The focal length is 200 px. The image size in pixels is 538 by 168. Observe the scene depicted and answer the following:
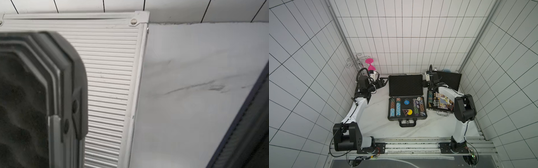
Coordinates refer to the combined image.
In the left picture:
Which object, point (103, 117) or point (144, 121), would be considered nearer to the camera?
point (103, 117)

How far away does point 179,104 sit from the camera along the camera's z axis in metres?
0.26

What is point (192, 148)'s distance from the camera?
0.785 feet

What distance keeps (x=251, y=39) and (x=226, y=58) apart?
1.47 inches

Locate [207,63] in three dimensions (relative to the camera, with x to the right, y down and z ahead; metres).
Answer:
(0.084, -0.021, 0.293)

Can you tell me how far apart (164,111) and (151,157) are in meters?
0.06

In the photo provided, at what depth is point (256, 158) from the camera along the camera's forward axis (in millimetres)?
123

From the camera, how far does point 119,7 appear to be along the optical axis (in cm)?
30.1

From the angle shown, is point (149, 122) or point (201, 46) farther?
point (201, 46)

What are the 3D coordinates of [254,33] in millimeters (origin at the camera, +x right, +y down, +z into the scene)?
(139, -55, 314)

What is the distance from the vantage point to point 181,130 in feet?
0.82

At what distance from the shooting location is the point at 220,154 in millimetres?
144

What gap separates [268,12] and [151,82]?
153 mm

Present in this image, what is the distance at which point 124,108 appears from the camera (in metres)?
0.19

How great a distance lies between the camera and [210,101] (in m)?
0.27

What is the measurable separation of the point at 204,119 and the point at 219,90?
40mm

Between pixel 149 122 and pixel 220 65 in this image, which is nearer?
pixel 149 122
